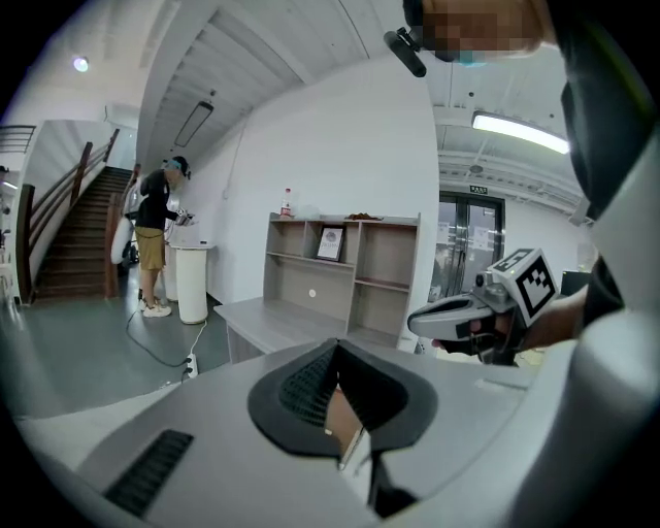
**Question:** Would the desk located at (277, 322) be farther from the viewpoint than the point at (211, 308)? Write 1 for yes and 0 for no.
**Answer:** 0

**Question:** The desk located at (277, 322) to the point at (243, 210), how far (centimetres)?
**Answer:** Approx. 113.3cm

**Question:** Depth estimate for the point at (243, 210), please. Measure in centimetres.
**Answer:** Approx. 132.7cm

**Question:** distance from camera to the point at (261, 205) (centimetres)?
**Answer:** Approx. 120.8cm

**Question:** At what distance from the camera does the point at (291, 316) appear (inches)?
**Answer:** Approx. 33.8in

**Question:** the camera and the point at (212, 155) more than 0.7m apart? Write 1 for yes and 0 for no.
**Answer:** 1

